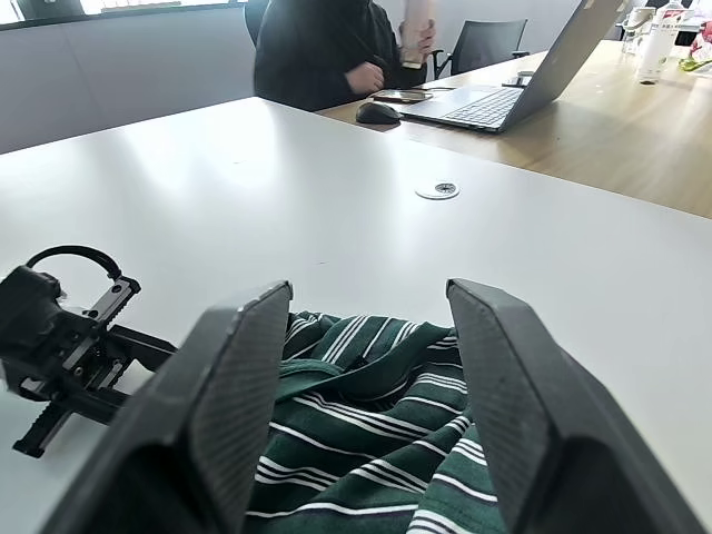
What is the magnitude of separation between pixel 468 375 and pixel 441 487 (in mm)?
103

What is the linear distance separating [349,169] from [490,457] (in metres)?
0.508

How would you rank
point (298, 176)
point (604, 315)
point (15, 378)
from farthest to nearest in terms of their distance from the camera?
1. point (298, 176)
2. point (604, 315)
3. point (15, 378)

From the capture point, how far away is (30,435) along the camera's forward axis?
19.4 centimetres

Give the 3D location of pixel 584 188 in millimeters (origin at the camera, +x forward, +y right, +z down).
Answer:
(436, 288, -118)

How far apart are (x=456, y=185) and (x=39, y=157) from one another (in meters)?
0.831

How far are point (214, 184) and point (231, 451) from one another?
0.533 m

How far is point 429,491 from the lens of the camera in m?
0.158

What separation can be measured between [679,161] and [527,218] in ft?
1.005

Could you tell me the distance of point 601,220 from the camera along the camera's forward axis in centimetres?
37.9

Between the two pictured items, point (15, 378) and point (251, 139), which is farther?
point (251, 139)

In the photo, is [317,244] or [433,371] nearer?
[433,371]

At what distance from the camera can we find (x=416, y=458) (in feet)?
0.567

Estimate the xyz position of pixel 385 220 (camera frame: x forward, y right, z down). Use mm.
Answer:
(409, 30, -72)

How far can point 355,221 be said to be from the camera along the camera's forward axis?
1.348ft

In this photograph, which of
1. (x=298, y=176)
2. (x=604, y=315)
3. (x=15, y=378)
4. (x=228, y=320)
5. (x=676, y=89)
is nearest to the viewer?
(x=228, y=320)

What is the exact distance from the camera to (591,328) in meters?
0.267

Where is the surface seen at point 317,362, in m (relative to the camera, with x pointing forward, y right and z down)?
(0.222, -0.029, 0.054)

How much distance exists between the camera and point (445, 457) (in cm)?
17.1

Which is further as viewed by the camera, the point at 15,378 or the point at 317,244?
the point at 317,244

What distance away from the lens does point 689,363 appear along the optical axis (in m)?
0.238

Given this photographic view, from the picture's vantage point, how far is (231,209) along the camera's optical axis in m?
0.454

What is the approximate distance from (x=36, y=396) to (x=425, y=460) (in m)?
0.228
